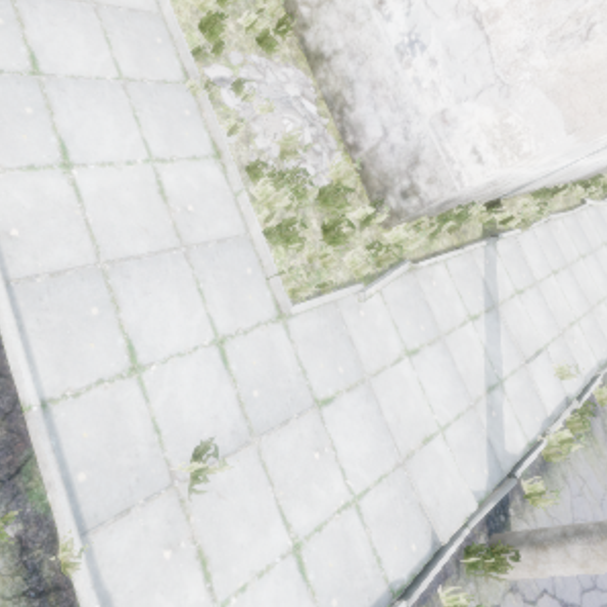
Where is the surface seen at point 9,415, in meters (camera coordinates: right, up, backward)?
(-2.19, -0.79, -5.00)

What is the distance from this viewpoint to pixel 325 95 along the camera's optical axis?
955cm

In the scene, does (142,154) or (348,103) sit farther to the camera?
(348,103)

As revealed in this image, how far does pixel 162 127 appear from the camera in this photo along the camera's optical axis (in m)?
6.99

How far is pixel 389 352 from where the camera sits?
8.64 meters

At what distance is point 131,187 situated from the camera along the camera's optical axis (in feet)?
21.1

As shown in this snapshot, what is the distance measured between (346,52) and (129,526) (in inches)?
269

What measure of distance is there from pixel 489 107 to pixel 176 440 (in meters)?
5.50

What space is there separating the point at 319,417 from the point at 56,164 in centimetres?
379

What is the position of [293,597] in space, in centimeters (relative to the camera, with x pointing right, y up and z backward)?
(-11, -252, -641)

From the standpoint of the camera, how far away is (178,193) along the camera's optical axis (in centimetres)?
687

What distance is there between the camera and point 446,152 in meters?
8.62

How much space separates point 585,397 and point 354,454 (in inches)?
245

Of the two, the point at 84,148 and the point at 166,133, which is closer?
the point at 84,148

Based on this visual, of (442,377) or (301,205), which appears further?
(442,377)

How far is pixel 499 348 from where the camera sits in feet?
35.3

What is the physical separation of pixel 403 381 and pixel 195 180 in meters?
3.70

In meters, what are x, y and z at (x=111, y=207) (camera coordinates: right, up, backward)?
(-1.86, 0.95, -6.19)

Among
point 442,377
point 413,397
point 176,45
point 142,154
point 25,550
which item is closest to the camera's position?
point 25,550

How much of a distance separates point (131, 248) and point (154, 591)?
9.32 feet

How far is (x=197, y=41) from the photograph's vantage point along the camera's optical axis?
7885 millimetres

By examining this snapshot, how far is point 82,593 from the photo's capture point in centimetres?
495

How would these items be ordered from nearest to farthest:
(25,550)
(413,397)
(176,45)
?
(25,550) < (176,45) < (413,397)
